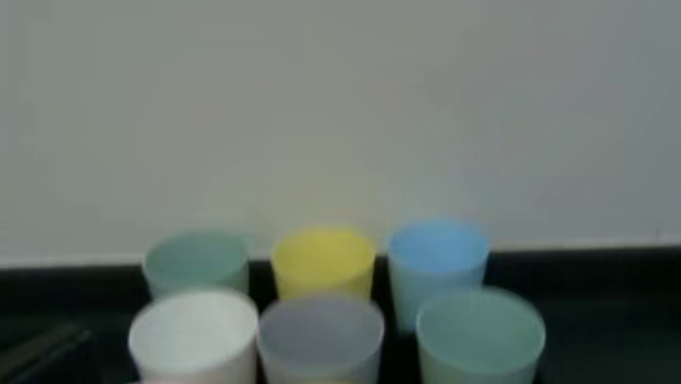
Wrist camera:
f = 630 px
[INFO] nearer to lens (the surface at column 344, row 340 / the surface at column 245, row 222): the surface at column 344, row 340
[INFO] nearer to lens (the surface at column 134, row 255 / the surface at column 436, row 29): the surface at column 436, row 29
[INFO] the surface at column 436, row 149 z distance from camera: 50.1 cm
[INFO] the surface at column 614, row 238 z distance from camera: 52.7 cm
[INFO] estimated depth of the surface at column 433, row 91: 48.1 cm
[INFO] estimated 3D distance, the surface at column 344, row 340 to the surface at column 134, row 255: 23.7 cm
